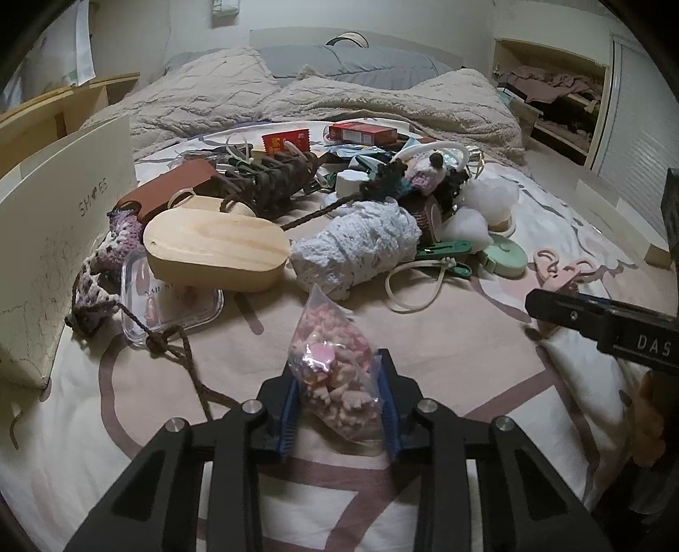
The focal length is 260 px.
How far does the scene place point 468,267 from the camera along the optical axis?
0.569 feet

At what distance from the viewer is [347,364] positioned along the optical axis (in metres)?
0.102

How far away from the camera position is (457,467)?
0.051 m

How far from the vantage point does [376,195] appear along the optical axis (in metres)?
0.157

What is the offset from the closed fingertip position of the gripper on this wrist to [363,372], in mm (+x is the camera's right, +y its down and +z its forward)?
(11, -2, -29)

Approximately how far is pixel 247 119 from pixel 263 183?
0.531 meters

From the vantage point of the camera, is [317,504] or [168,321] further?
[168,321]

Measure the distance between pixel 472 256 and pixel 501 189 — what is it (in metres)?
0.074

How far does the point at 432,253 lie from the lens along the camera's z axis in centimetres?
16.6

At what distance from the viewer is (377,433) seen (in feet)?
0.310

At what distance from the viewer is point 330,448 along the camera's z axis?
96 millimetres

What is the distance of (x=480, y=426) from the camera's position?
69 mm

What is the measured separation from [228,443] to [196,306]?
0.347 ft

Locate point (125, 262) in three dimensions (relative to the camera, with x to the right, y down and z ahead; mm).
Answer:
(-155, -21, 145)

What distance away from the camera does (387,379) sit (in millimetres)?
95

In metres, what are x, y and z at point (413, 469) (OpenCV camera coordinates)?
(0.032, 0.074, 0.087)

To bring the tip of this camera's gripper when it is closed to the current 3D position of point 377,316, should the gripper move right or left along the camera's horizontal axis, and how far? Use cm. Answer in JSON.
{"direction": "right", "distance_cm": 2.3}

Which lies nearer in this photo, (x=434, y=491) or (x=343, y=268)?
(x=434, y=491)

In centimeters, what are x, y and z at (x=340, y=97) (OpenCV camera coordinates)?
(1.0, -44.3, 47.6)

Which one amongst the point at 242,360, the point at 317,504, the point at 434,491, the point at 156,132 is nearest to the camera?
the point at 434,491

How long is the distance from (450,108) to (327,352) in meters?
0.617

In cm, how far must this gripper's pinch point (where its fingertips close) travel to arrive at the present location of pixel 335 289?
3.9

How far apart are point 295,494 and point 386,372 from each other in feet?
0.209

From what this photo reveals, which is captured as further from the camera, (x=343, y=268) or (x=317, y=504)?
(x=343, y=268)

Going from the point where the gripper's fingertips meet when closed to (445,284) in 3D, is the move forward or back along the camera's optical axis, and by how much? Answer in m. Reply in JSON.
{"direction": "forward", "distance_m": 0.036}

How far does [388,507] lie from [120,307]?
0.183 m

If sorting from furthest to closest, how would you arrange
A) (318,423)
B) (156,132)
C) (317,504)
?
(156,132) → (318,423) → (317,504)
